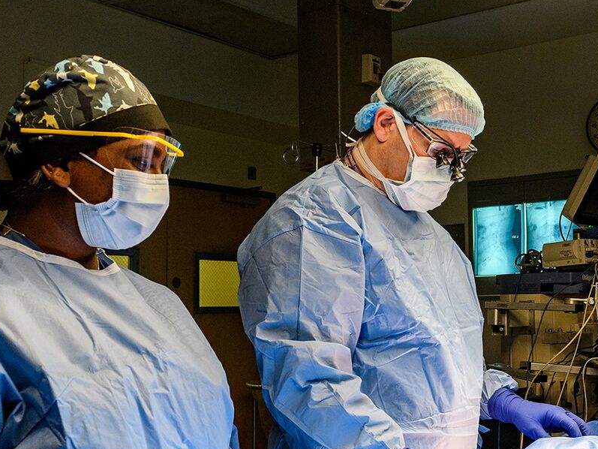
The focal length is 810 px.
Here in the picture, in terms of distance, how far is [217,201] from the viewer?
5102mm

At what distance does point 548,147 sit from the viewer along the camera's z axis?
500 centimetres

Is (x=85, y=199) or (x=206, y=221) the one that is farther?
(x=206, y=221)

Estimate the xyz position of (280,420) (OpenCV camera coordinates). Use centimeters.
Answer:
(-4, 40, 165)

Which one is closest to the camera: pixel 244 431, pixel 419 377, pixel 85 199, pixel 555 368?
pixel 85 199

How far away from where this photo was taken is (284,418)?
164 cm

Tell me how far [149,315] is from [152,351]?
0.29 feet

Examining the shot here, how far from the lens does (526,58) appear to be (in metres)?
5.16

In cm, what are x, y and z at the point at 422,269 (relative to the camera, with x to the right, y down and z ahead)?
(28, 10, 181)

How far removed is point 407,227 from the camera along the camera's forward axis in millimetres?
1887

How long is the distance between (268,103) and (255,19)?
832 mm

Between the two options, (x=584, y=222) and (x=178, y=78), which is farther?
(x=178, y=78)

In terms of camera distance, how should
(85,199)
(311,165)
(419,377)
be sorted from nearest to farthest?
(85,199) → (419,377) → (311,165)

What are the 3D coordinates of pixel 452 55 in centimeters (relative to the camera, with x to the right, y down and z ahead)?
(104, -114, 543)

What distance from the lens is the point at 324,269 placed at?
5.37ft

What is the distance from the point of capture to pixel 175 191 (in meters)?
4.83

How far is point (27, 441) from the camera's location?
1.07 m

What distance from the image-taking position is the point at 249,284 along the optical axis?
171cm

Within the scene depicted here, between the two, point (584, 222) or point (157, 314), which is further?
point (584, 222)

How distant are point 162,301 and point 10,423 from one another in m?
0.38

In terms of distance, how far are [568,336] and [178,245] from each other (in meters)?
2.43

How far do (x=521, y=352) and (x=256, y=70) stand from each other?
283cm

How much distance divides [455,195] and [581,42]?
4.23ft
